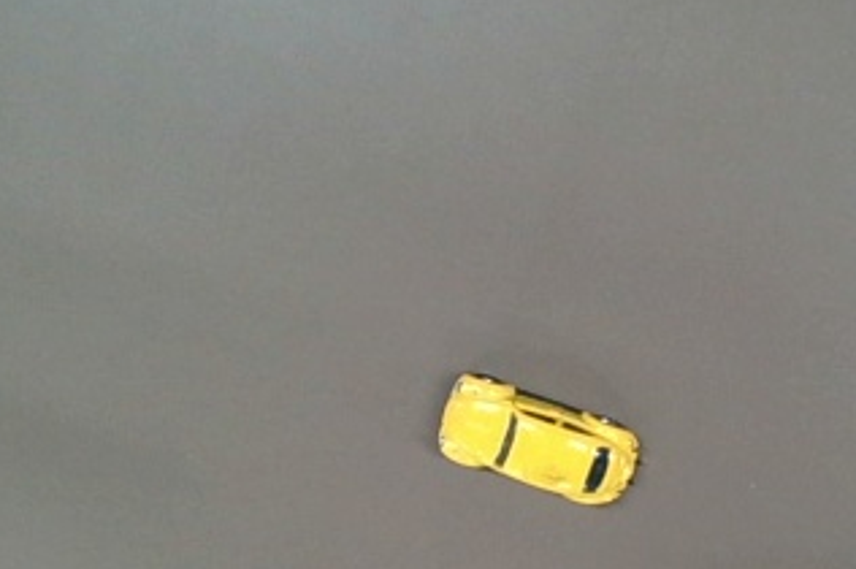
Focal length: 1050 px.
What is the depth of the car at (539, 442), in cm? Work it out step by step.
True span ≈ 10.6 cm
Endpoints: (444, 410), (634, 474)
Span in pixels = sqrt((634 - 444)^2 + (474 - 410)^2) = 200 px
Depth = focal length * true span / span in pixels = 1050 * 10.6 / 200 = 55.6 cm
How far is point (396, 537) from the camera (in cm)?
59.4
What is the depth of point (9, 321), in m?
0.580
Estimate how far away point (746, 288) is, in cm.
55.6
